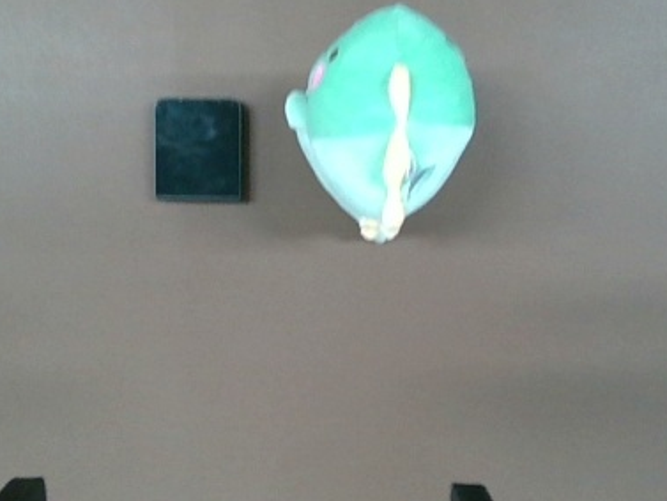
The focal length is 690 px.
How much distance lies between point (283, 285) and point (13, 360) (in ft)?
0.832

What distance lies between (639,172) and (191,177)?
0.370 metres

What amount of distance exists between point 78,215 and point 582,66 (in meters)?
0.437

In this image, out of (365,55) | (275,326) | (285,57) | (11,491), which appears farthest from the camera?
(275,326)

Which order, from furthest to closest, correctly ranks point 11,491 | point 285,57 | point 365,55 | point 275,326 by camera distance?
point 275,326 → point 285,57 → point 365,55 → point 11,491

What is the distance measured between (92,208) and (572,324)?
1.388ft

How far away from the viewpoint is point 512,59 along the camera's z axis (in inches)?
22.04

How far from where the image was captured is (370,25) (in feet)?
1.330

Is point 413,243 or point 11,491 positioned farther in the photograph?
point 413,243

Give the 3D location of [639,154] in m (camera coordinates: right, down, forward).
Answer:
(0.251, -0.079, 0.573)

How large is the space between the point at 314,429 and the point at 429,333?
13.3 cm

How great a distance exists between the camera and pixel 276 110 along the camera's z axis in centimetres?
56.6

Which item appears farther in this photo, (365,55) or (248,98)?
(248,98)

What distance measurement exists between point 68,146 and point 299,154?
197 millimetres

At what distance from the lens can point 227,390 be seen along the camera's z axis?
0.604m

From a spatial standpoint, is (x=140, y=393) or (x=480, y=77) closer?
(x=480, y=77)

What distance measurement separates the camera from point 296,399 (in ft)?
1.988

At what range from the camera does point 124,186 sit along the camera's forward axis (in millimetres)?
575

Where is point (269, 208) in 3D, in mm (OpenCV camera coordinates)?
(-55, -36, 579)

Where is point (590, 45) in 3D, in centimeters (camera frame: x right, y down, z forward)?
(20.6, -16.5, 55.8)

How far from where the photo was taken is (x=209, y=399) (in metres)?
0.606

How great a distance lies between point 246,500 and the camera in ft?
2.039

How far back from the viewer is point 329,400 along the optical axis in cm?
60.6
